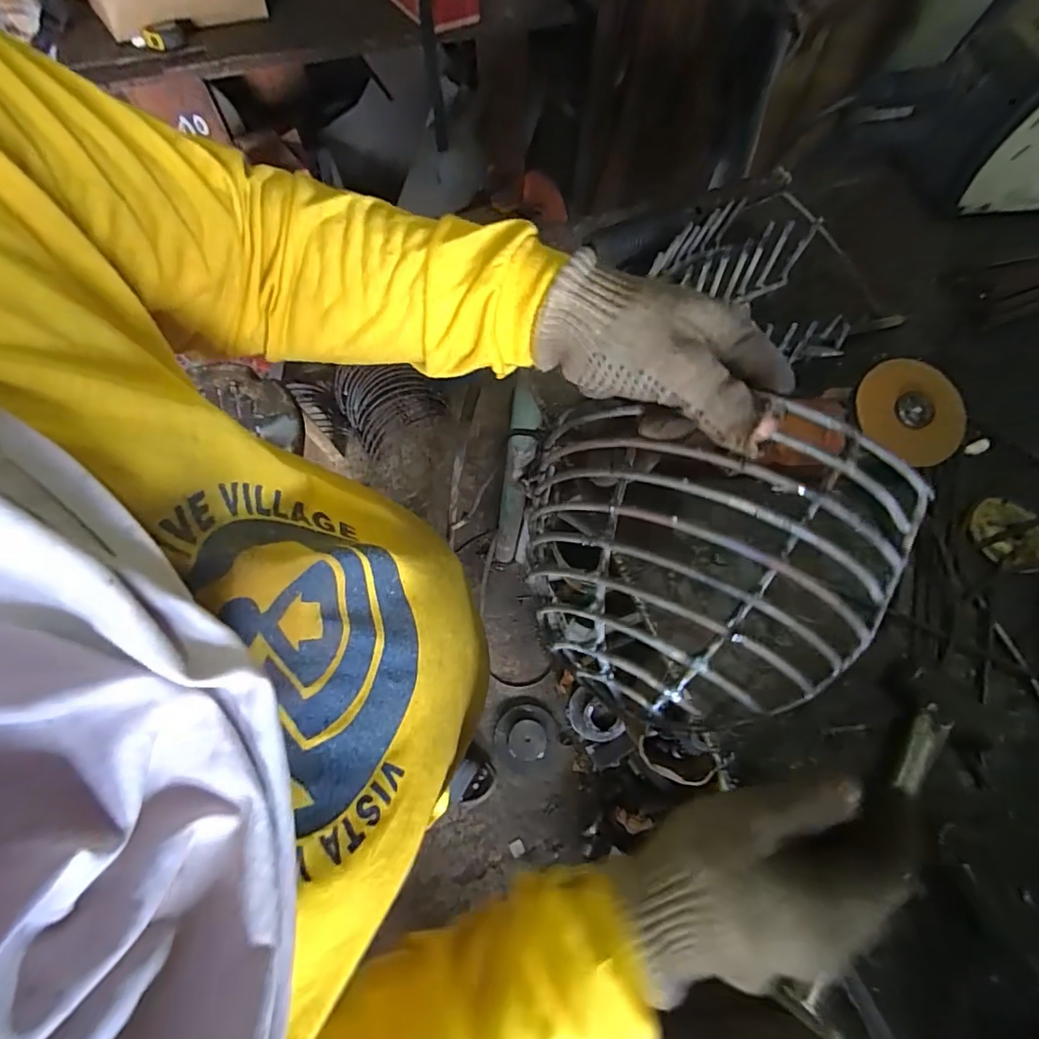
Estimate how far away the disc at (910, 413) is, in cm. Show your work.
Opposite edges: (854, 412), (966, 412)
Actual size ≈ 9.1 cm
Apparent size = 966 − 854 = 112 px
Focal length ≈ 530 px
Depth = focal length × actual size / apparent size = 530 × 9.1 / 112 = 43.1 cm
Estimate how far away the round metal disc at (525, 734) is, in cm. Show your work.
Opposite edges: (517, 697), (517, 770)
Actual size ≈ 16.4 cm
Apparent size = 770 − 697 = 73 px
Depth = focal length × actual size / apparent size = 530 × 16.4 / 73 = 119.1 cm
